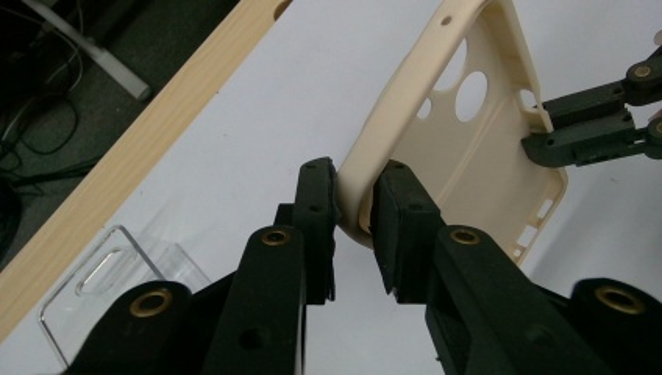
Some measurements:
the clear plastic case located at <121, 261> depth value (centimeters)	35
